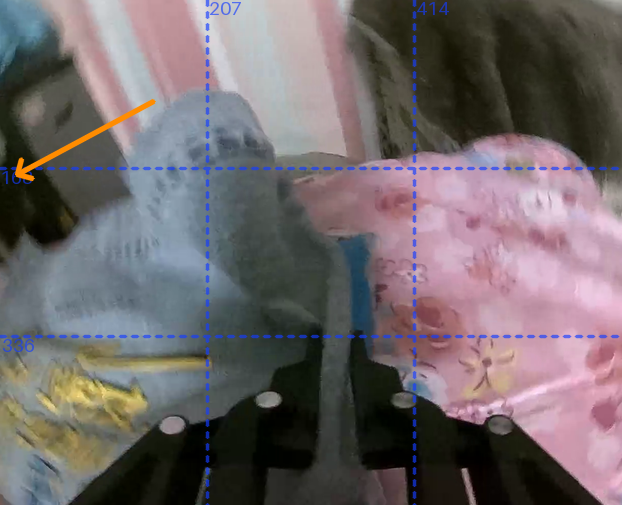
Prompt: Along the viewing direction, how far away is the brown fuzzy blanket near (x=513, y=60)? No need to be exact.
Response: around 176 millimeters

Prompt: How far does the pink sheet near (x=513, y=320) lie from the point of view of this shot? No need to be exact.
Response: around 125 millimeters

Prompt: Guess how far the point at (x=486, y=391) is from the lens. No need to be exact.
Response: around 108 millimeters

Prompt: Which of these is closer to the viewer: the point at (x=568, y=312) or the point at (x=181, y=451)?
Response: the point at (x=181, y=451)

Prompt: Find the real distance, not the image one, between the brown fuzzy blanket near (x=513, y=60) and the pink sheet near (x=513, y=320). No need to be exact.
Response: around 205 millimeters

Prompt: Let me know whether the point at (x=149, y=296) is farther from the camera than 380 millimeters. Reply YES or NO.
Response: NO

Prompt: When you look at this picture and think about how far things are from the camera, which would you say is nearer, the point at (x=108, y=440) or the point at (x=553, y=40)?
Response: the point at (x=108, y=440)

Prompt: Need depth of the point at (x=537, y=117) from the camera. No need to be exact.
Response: around 197 millimeters

